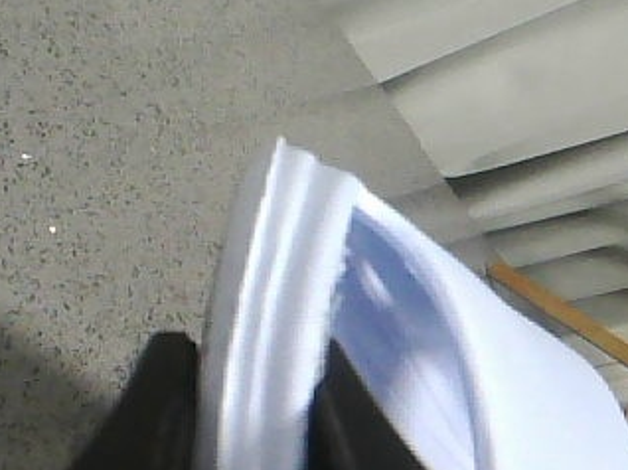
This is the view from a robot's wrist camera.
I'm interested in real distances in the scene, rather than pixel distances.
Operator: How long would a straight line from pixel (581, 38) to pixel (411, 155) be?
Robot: around 173 millimetres
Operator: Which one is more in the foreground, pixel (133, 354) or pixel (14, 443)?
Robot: pixel (14, 443)
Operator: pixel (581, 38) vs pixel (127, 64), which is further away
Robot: pixel (581, 38)
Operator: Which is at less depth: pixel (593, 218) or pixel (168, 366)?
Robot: pixel (168, 366)
